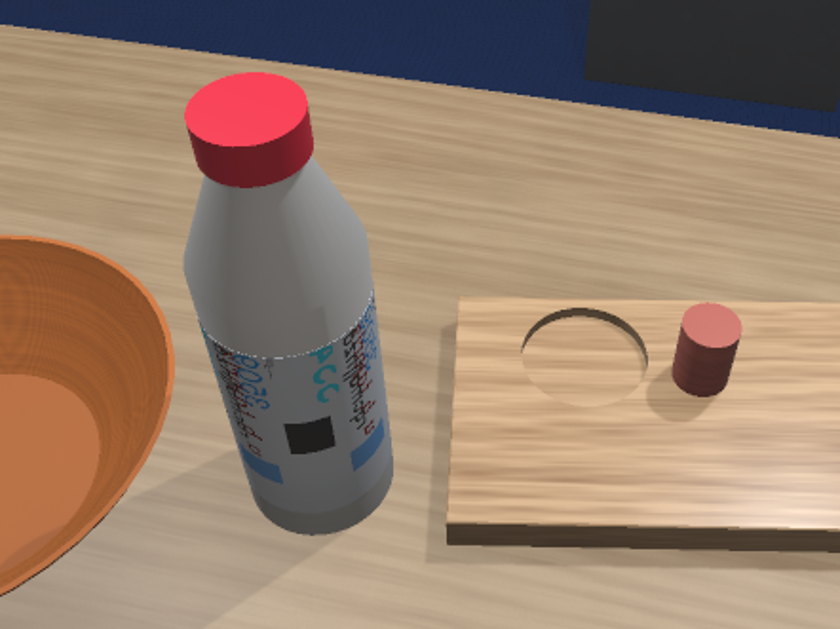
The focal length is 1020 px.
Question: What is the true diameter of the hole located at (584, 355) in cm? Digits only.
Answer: 4.8

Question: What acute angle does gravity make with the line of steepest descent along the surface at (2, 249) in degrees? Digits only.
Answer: 31

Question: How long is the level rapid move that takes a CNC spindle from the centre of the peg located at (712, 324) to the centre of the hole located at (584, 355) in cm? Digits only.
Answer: 4.4

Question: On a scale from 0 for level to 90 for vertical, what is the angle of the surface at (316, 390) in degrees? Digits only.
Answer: 90

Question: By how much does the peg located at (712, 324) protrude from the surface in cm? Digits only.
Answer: 2.9

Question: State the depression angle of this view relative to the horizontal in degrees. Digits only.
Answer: 49

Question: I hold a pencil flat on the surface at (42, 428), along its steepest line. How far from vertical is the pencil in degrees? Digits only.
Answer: 90

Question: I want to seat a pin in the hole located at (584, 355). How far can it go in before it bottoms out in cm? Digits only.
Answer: 0.5

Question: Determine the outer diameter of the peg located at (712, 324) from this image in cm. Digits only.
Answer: 2.1

